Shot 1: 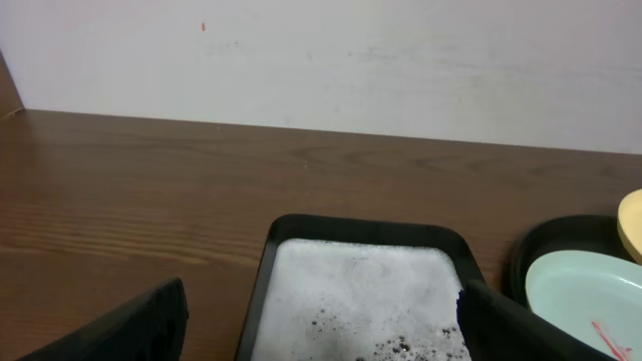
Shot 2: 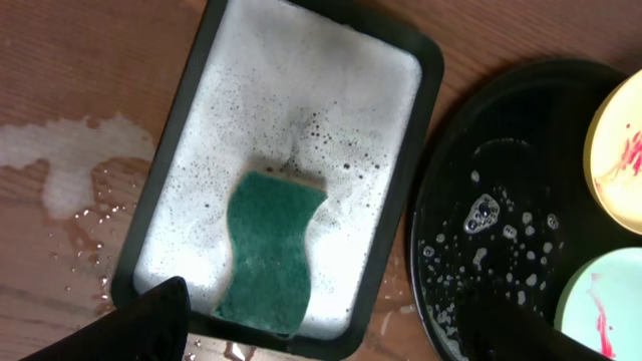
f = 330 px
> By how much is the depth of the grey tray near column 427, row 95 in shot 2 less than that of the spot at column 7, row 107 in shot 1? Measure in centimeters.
25.5 centimetres
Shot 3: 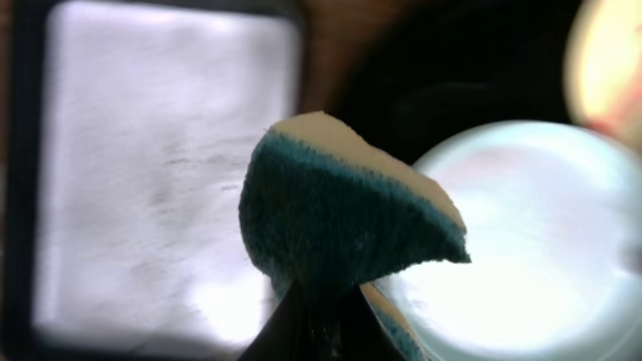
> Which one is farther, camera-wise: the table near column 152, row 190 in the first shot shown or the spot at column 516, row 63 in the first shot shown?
the spot at column 516, row 63 in the first shot shown
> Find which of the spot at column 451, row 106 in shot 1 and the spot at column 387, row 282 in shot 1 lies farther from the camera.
the spot at column 451, row 106 in shot 1
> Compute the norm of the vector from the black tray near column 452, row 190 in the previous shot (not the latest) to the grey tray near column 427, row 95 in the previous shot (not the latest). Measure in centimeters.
around 9.3 centimetres
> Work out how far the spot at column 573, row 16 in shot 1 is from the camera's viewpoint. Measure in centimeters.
around 50.4 centimetres
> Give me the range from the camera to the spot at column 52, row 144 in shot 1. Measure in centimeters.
around 48.0 centimetres
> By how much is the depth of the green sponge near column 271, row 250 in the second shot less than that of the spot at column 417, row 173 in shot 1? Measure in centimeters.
24.2 centimetres
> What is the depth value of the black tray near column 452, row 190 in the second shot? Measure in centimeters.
around 30.8 centimetres
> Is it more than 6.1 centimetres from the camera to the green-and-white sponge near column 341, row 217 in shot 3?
yes
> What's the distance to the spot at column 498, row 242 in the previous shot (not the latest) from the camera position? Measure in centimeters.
around 31.9 centimetres
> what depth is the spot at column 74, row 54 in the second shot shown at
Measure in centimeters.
around 24.4 centimetres
